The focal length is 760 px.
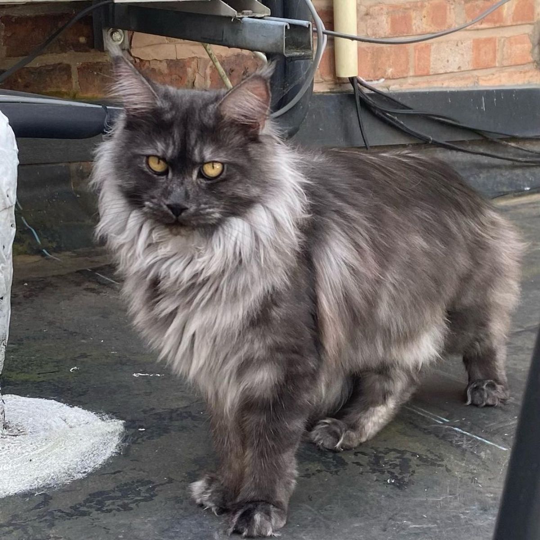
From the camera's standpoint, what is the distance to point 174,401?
2781mm

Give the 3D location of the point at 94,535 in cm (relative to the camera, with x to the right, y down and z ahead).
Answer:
(-45, 69, 198)

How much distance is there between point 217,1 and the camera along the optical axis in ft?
9.51

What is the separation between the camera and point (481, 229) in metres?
2.69

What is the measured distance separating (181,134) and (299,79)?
6.80ft

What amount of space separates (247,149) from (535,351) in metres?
1.19

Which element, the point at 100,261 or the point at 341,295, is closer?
the point at 341,295

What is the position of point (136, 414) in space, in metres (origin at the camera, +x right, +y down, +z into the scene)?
(-0.47, 0.51, 2.67)

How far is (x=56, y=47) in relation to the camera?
164 inches

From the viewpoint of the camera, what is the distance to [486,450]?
8.03ft

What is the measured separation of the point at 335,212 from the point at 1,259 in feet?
3.18

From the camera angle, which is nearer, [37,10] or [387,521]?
[387,521]

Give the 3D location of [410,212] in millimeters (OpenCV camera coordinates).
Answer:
(453, -186, 2459)

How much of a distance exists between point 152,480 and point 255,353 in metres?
0.57

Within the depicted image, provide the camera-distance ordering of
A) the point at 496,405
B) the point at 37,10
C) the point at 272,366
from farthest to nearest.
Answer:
1. the point at 37,10
2. the point at 496,405
3. the point at 272,366

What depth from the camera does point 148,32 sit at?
3.44 m

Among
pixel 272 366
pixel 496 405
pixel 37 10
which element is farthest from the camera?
pixel 37 10

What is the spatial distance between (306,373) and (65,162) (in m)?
2.69

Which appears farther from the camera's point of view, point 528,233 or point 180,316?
point 528,233

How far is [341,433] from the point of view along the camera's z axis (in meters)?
2.47

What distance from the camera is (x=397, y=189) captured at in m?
2.47

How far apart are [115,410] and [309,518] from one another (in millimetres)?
920

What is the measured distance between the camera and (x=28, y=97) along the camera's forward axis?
3.02 metres
